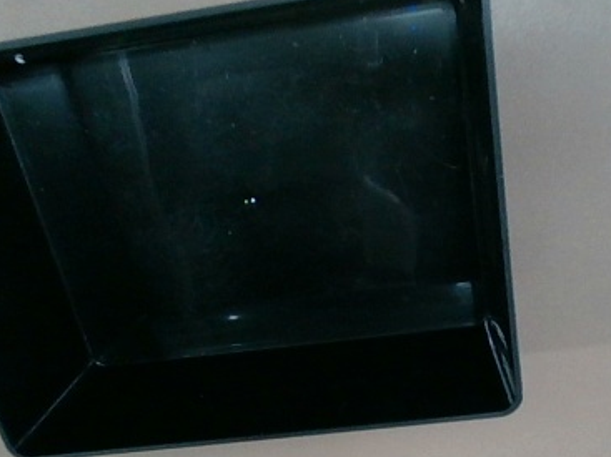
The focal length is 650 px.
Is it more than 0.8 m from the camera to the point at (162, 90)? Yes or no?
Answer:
No.
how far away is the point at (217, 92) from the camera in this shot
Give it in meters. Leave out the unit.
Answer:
0.431
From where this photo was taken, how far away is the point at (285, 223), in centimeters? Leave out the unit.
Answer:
45.2
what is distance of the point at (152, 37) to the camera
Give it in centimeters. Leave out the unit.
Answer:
39.3
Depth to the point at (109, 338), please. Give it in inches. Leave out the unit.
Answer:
19.7
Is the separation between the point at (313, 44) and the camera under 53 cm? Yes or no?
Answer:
Yes.
